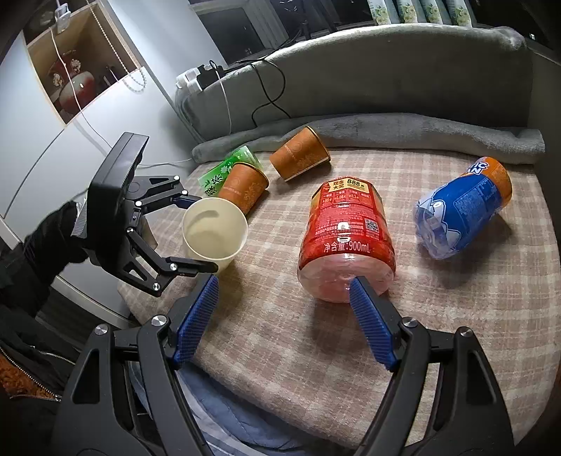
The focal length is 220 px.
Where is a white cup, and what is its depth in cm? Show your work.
Pixel: (215, 225)
Opposite edges: (184, 215), (242, 248)
Apparent span = √((242 - 184)² + (248 - 215)²) = 67 px
Physical span ≈ 7.8 cm
Depth = focal length × physical span / apparent span = 220 × 7.8 / 67 = 25.6 cm
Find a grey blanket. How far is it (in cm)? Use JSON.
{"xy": [439, 130], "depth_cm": 23.8}
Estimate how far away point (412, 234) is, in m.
0.214
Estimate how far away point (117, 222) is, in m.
0.182
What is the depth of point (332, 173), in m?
0.342
